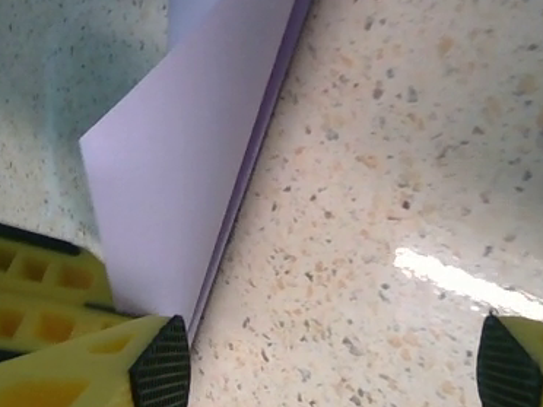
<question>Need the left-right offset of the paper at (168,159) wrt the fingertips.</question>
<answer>1.6 inches to the left</answer>
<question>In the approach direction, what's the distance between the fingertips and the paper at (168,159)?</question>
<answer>2.2 inches</answer>
